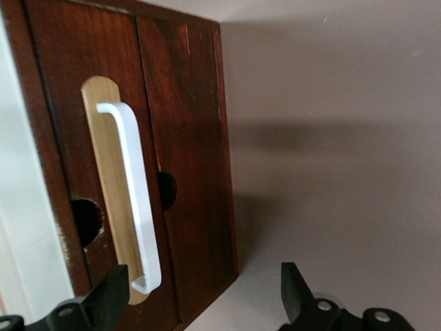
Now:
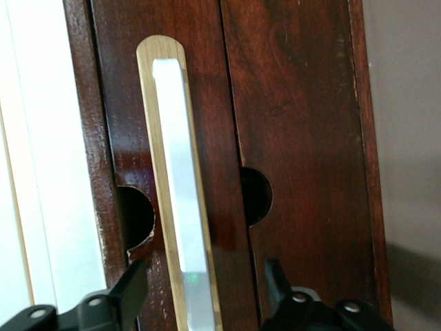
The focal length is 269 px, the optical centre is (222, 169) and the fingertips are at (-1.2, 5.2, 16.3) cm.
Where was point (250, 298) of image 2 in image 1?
[166, 257]
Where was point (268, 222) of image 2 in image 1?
[175, 207]
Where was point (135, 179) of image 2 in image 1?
[86, 192]
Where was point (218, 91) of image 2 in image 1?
[142, 119]
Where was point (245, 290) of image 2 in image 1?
[163, 253]
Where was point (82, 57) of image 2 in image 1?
[33, 93]
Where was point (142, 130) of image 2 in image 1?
[89, 155]
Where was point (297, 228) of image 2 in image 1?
[191, 207]
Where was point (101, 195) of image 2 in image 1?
[61, 209]
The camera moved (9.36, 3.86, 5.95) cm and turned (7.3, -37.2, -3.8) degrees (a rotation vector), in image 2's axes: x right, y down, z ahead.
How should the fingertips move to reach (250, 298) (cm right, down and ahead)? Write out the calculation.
In image 1: (166, 257)
Lens distortion: small
Corrected for the turn = (166, 257) rotated by (-7.3, 37.2, 3.8) degrees = (344, 309)
Disparity in x = 344 − 250 = 94 px
Pixels from centre = 344 − 222 = 122 px
Depth = (focal length × move right − pixels from centre × move ahead) / disparity = (269 × 9.36 − 122 × 5.95) / 94 = (2517.84 − 725.9) / 94 = 1791.94 / 94 = 19.1 cm
Right of the camera = (x − centre x) × depth / focal length = (250 − 222) × 19.1 / 269 = 2.0 cm
Down from the camera = (y − centre y) × depth / focal length = (298 − 169) × 19.1 / 269 = 9.2 cm
From the fingertips = (right, down, depth) − fingertips = (2.0, 9.2, 19.1) − (-1.2, 5.2, 16.3) = (3.2, 4.0, 2.8) cm
Would the fingertips close on that exact spot? no
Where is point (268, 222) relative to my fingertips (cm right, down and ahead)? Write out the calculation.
In image 1: (175, 207)
Lens distortion: small
Corrected for the turn = (175, 207) rotated by (-7.3, 37.2, 3.8) degrees = (358, 253)
Disparity in x = 358 − 268 = 90 px
Pixels from centre = 358 − 222 = 136 px
Depth = (focal length × move right − pixels from centre × move ahead) / disparity = (269 × 9.36 − 136 × 5.95) / 90 = (2517.84 − 809.2) / 90 = 1708.64 / 90 = 19.0 cm
Right of the camera = (x − centre x) × depth / focal length = (268 − 222) × 19.0 / 269 = 3.2 cm
Down from the camera = (y − centre y) × depth / focal length = (222 − 169) × 19.0 / 269 = 3.7 cm
From the fingertips = (right, down, depth) − fingertips = (3.2, 3.7, 19.0) − (-1.2, 5.2, 16.3) = (4.4, -1.5, 2.7) cm
Would the fingertips close on that exact spot? no
